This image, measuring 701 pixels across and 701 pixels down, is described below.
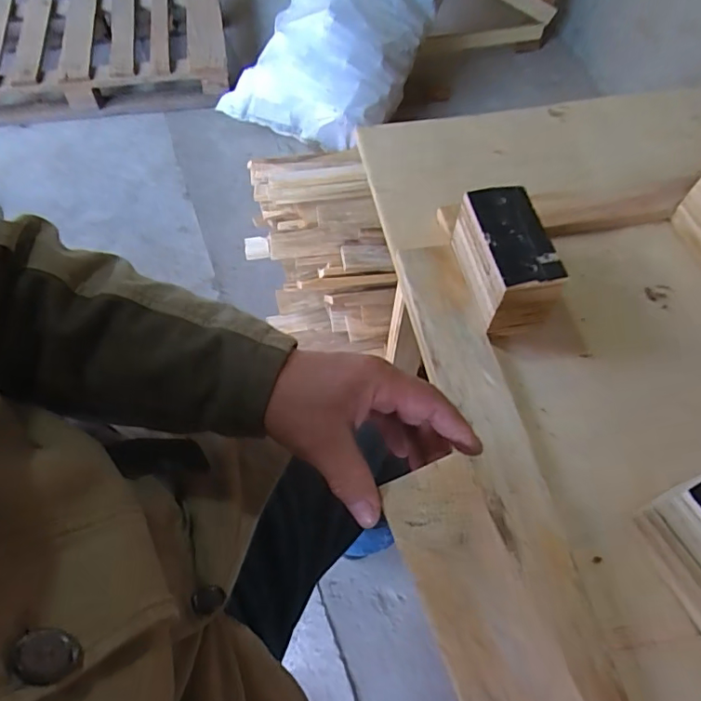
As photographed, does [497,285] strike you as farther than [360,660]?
No

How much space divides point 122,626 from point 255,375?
6.22 inches

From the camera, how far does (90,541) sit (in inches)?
9.02

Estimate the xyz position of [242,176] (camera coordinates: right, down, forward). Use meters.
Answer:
(-0.320, -0.515, 1.524)

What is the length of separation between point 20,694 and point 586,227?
617 mm

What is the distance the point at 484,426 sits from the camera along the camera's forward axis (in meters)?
0.453

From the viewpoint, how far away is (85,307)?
1.063 ft

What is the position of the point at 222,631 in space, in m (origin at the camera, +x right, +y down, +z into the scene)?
(-0.082, 0.179, 0.334)

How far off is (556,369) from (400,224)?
23.7 cm

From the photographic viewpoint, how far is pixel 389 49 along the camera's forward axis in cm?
137.6

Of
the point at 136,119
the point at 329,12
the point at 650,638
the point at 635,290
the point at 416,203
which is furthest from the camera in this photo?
the point at 136,119

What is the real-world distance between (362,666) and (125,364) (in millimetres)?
809

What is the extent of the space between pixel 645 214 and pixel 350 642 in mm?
816

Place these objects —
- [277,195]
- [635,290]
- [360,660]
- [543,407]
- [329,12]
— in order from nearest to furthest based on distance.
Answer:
[543,407] < [635,290] < [360,660] < [277,195] < [329,12]

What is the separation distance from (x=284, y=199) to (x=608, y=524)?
94.6cm

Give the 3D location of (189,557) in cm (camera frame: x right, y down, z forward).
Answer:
(-11.3, 14.4, 36.3)

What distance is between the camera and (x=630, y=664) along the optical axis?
387mm

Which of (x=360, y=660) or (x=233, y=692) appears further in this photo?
(x=360, y=660)

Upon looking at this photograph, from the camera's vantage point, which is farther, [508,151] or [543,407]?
[508,151]

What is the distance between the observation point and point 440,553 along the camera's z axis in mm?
309

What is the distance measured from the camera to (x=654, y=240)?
0.588 meters

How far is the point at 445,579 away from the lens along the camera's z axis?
0.303 m

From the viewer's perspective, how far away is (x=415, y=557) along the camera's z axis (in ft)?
1.028
